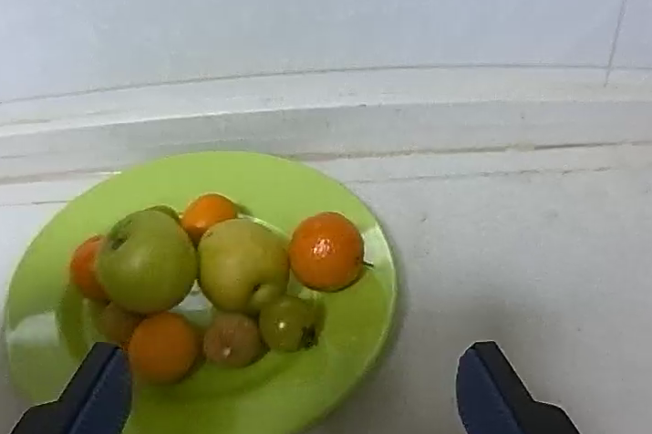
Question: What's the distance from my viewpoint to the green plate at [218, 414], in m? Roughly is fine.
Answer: 0.25m

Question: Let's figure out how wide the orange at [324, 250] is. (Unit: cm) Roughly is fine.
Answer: 4cm

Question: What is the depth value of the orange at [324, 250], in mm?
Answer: 286mm

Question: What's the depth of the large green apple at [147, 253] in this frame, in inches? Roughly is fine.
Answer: 10in

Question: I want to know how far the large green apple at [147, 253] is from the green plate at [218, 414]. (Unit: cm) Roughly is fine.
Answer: 8cm

